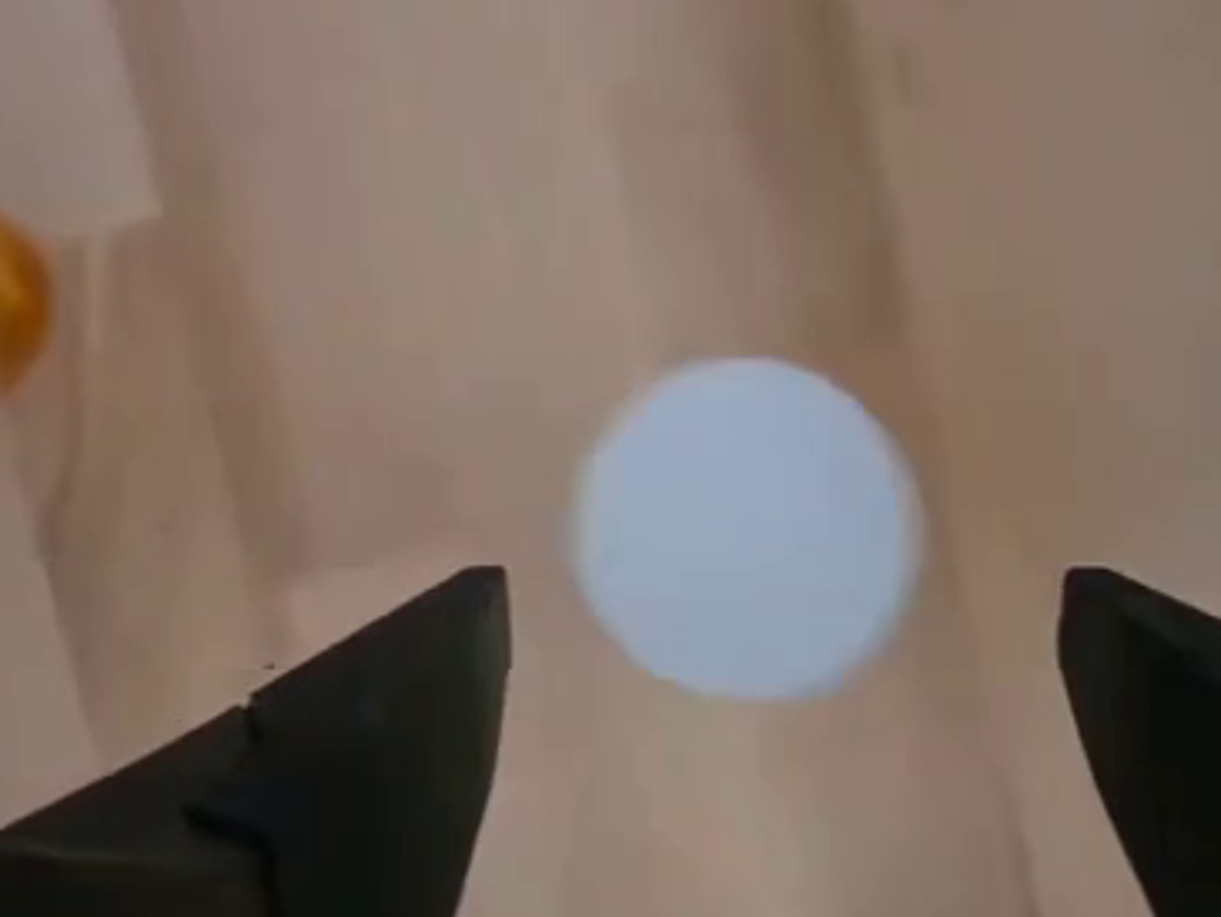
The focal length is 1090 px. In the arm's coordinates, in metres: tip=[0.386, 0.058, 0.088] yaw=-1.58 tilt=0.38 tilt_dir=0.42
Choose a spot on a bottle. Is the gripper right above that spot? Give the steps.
Bottle: at (744, 530)
Going straight down, the gripper lands at: (815, 563)
Error right in the picture: about -0.009 m
Error up in the picture: about 0.004 m
Picture right, in the arm's axes = (cos(yaw), sin(yaw)) = (cos(-1.58), sin(-1.58)) = (-0.009, -1.000)
Picture up, in the arm's axes = (-sin(yaw), cos(yaw)) = (1.000, -0.009)
Move = error right * picture right + error up * picture up = -0.009 * (-0.009, -1.000) + 0.004 * (1.000, -0.009) = (0.004, 0.009) m
Target = tip + move = (0.386, 0.058) + (0.004, 0.009) = (0.390, 0.067) m
Distance to move = sqrt(0.004^2 + 0.009^2) = 0.010 m
Lined up (within 0.02 m)? 0.010 < 0.02, so yes
